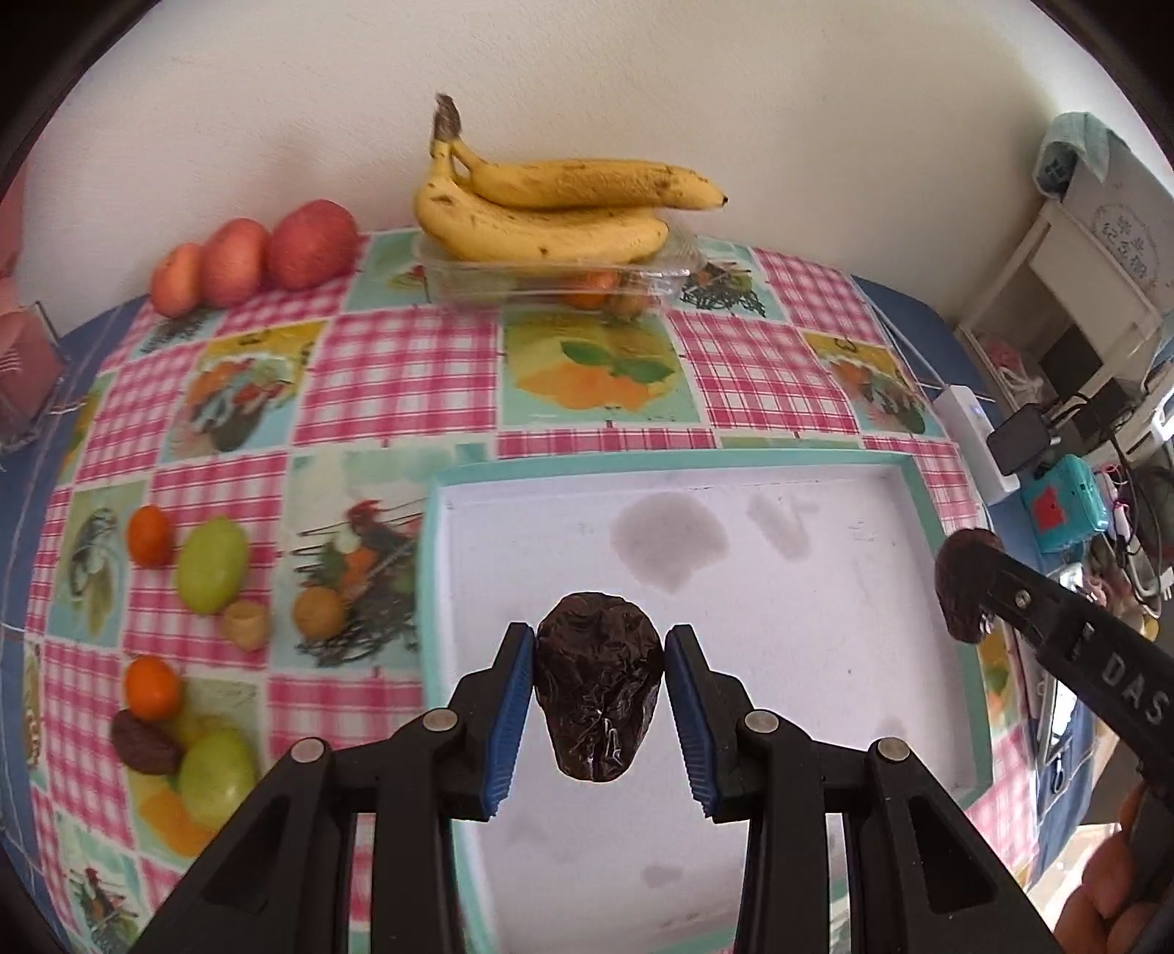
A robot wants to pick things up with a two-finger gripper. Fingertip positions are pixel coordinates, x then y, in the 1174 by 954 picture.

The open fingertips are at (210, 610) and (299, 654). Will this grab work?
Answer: No

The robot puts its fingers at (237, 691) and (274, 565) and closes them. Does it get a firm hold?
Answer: Yes

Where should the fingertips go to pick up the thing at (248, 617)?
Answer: [[234, 666], [270, 585]]

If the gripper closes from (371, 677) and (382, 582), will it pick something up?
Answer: No

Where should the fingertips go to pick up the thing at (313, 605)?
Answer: [[305, 659], [345, 572]]

